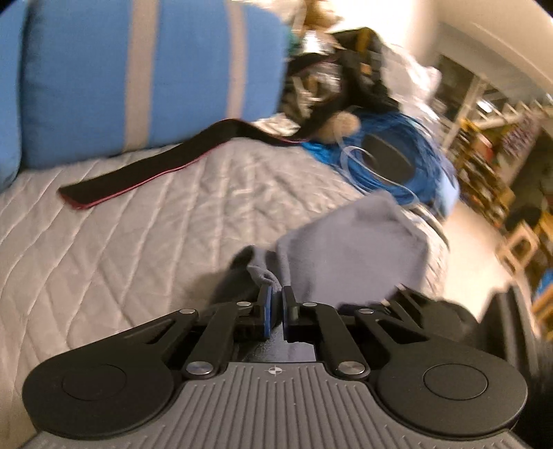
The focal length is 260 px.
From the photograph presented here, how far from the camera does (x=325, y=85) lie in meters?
0.60

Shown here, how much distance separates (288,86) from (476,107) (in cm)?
374.9

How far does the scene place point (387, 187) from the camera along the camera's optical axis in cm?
58.5

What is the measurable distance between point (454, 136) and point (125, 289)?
387.3 centimetres

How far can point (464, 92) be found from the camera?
2661 millimetres

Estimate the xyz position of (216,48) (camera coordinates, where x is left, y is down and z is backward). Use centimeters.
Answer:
(11.0, -35.0, -38.7)

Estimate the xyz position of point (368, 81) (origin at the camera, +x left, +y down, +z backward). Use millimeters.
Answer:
(-284, -456, -642)

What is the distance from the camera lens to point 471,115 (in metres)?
2.59

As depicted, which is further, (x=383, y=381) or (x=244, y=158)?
(x=244, y=158)

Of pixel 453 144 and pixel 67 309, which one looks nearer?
pixel 67 309

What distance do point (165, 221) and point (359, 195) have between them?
403mm

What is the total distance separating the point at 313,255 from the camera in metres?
0.29

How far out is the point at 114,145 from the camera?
0.33m

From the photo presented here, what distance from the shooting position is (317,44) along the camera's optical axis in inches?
22.91

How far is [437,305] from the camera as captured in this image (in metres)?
0.22

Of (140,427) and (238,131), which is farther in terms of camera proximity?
(238,131)

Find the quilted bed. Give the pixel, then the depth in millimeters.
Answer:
(121, 242), 253 millimeters

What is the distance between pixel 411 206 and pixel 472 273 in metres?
1.71
